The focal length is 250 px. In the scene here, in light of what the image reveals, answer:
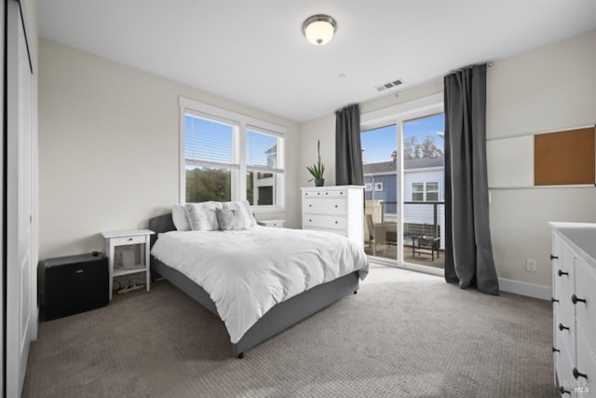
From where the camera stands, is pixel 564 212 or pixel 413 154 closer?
pixel 564 212

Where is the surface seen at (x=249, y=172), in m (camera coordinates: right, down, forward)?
(-0.84, -0.45, 4.28)

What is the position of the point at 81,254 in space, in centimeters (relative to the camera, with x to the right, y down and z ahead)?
(-222, 57, 254)

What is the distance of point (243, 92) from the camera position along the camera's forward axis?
3654 millimetres

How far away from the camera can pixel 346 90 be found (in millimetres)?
3623

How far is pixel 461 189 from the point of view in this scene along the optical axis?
118 inches

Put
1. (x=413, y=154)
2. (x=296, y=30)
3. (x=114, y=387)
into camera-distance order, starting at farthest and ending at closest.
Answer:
(x=413, y=154) > (x=296, y=30) > (x=114, y=387)

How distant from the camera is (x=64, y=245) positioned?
253 centimetres

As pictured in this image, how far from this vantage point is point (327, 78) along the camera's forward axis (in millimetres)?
3258

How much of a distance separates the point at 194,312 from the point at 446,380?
78.8 inches

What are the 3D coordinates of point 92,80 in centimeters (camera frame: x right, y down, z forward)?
(-224, -129, 271)

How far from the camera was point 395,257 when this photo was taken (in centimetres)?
397

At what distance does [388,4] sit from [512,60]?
71.1 inches

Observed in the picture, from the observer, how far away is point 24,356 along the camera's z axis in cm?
150

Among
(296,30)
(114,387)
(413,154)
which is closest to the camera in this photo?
(114,387)

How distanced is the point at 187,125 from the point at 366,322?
130 inches

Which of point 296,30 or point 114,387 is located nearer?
point 114,387

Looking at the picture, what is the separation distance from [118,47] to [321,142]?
318cm

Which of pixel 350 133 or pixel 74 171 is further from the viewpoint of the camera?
pixel 350 133

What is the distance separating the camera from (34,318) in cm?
183

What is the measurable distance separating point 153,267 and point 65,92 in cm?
206

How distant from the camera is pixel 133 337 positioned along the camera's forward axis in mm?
1871

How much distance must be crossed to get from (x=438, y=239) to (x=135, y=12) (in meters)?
4.44
